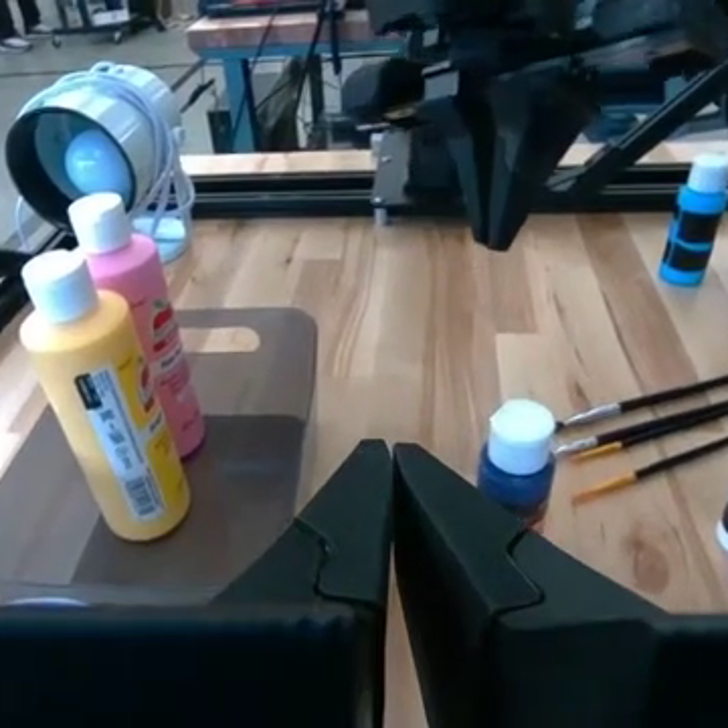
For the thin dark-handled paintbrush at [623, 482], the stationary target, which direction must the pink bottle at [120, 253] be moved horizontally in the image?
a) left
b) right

b)

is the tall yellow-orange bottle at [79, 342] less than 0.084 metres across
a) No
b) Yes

b)

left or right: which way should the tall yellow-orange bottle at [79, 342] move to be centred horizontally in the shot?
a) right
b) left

a)

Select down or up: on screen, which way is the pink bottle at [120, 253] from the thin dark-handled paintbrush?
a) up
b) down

a)

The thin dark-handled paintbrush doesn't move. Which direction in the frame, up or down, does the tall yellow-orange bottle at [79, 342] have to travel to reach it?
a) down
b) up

a)

